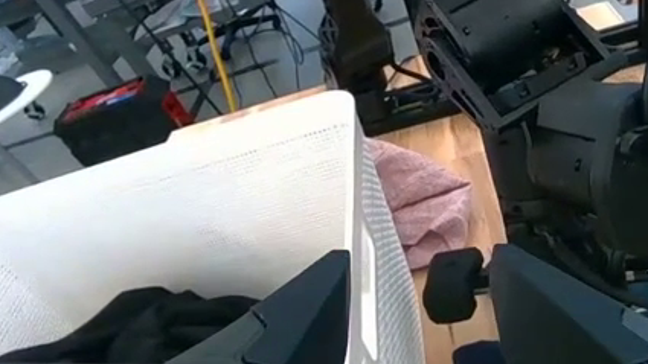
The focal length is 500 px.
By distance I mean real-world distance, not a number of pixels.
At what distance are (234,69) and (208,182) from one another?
2.70 m

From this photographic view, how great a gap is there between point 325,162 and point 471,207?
0.696 feet

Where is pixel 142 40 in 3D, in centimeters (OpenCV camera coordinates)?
(-92.3, -73.0, 266.1)

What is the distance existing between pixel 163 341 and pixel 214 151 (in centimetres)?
14.5

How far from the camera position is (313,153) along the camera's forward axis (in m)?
0.38

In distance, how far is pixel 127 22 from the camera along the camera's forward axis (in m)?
2.60

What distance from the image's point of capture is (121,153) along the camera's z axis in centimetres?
229.7

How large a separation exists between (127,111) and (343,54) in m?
1.81

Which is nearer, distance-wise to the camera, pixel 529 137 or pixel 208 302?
pixel 529 137

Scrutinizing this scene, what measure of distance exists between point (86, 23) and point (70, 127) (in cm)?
69.2

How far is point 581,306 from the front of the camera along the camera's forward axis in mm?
70

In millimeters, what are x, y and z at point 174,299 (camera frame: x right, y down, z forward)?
(-127, 101, 441)

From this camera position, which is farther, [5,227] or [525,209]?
[5,227]

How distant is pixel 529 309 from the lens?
0.267ft

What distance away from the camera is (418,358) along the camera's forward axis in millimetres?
379

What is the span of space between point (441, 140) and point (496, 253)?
21.02 inches

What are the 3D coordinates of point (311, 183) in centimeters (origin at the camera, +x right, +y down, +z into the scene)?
(-0.9, 0.1, 39.6)

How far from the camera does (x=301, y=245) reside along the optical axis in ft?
1.43

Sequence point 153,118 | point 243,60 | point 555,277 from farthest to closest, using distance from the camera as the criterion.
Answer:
point 243,60
point 153,118
point 555,277

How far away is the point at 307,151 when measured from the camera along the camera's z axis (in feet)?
1.24

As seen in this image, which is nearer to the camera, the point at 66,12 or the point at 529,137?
the point at 529,137

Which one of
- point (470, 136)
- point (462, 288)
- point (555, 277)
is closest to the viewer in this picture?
point (555, 277)

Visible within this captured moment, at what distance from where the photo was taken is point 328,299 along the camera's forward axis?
7.8 centimetres
